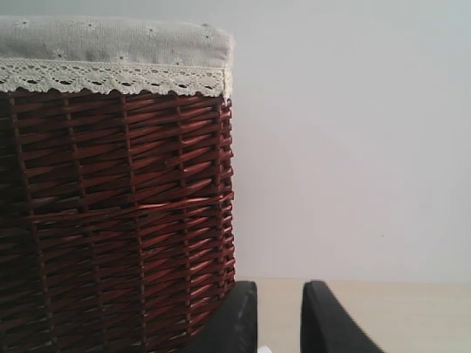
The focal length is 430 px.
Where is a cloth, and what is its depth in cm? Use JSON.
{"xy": [64, 54], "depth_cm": 30.0}
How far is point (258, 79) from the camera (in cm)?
56.2
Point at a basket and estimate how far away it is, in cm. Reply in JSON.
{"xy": [117, 261], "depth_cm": 35.3}
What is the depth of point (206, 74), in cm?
33.7
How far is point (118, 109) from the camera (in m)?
0.317
